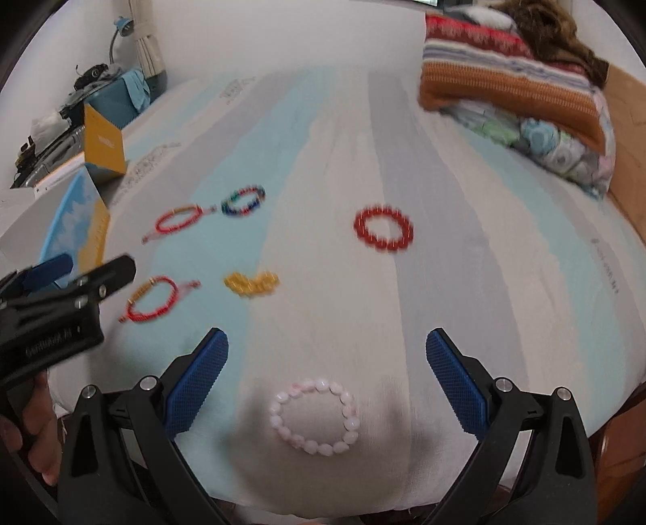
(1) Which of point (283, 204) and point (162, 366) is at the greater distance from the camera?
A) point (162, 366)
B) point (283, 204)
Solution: B
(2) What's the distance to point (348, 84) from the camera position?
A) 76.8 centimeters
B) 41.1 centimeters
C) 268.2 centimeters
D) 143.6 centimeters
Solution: A
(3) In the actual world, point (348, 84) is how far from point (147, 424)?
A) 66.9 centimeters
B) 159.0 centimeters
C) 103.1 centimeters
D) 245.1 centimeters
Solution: C
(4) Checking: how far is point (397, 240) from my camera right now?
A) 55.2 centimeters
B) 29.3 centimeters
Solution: B
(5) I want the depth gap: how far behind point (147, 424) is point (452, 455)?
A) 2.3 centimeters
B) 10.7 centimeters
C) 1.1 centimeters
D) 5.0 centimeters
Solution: B
